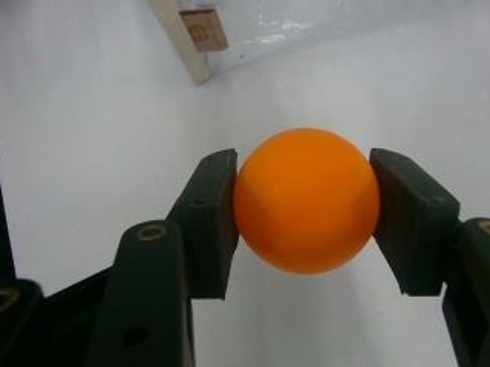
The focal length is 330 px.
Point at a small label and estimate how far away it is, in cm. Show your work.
Pixel: (202, 31)
Endpoints: (189, 36), (219, 23)
Apparent size = sqrt((219 - 189)^2 + (36 - 23)^2) = 33 px
Real size: about 1.7 cm
Depth = focal length * real size / apparent size = 330 * 1.7 / 33 = 17.0 cm
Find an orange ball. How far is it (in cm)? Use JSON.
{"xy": [305, 201], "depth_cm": 8.7}
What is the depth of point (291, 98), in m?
0.203
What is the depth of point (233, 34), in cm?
21.3
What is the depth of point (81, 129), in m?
0.227
